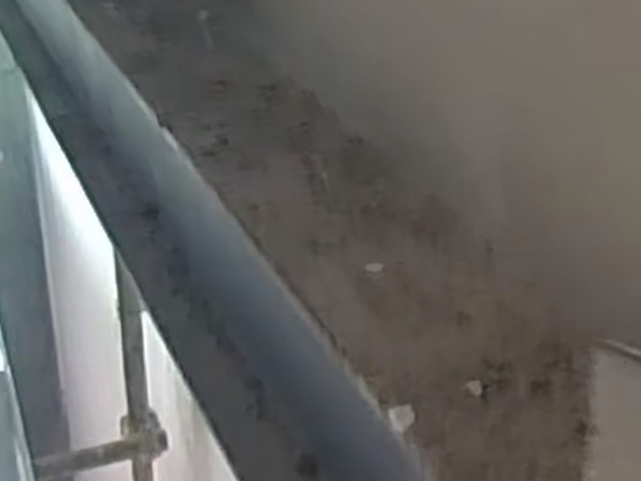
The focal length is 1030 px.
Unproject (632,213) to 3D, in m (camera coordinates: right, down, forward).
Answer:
(0.274, -0.024, 0.882)

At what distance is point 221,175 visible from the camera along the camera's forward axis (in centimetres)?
80.1

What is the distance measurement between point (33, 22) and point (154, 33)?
892 mm

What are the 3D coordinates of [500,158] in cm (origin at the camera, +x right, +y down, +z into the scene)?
(16.3, -7.4, 91.7)

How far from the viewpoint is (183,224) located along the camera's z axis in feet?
4.07

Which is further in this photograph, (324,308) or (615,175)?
(615,175)

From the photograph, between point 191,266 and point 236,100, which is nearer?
point 236,100

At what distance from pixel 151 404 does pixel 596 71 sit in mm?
1577

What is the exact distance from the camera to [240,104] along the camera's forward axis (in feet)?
3.00

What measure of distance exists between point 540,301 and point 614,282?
10.74 inches

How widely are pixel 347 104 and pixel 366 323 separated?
641 millimetres

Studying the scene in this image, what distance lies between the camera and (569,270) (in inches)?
34.85

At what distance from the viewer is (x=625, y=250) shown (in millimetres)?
881

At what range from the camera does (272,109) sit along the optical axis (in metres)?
0.90

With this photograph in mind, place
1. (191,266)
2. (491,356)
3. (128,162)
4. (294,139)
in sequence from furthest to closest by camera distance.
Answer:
(128,162) → (191,266) → (294,139) → (491,356)

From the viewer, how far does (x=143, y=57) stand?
3.408 feet

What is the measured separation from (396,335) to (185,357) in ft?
1.51

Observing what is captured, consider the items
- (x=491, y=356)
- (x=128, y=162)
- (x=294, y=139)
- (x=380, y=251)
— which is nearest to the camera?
(x=491, y=356)

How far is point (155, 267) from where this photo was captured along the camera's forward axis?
1167 millimetres

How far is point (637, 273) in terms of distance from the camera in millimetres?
879

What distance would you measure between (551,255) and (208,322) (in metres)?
0.37

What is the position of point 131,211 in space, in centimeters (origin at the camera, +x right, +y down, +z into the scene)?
(-22.8, -3.6, 127.3)

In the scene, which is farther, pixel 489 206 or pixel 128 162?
pixel 128 162
